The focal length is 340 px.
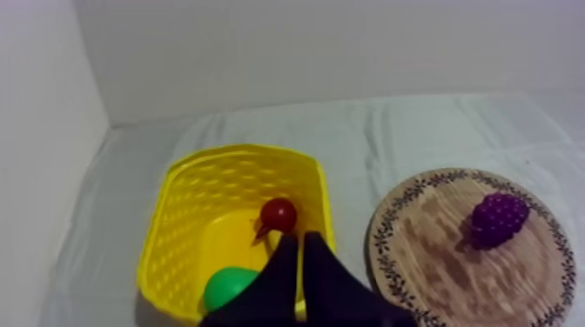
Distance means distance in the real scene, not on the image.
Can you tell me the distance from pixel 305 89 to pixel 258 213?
1.002ft

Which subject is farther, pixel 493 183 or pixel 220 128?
pixel 220 128

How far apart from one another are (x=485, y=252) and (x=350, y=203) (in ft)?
0.665

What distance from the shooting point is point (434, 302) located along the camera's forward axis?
333 millimetres

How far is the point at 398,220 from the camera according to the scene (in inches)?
16.80

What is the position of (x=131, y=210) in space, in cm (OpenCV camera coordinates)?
(-25.6, 7.1, 49.0)

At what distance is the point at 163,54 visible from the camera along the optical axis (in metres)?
0.590

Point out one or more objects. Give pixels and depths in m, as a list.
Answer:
- yellow plastic lattice basket (187, 236): 0.398 m
- small red fruit (279, 213): 0.416 m

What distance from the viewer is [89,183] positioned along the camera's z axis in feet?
1.778

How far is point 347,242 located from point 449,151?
10.04 inches

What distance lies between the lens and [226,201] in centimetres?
45.1

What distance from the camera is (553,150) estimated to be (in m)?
0.496

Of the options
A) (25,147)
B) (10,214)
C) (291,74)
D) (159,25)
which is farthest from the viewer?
(291,74)

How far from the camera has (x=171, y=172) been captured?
0.390 metres

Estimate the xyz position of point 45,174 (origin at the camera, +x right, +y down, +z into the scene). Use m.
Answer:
(-0.388, 0.012, 0.426)

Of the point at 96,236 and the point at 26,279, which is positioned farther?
the point at 96,236

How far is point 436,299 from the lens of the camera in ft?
1.100

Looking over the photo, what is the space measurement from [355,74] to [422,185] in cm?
28.2
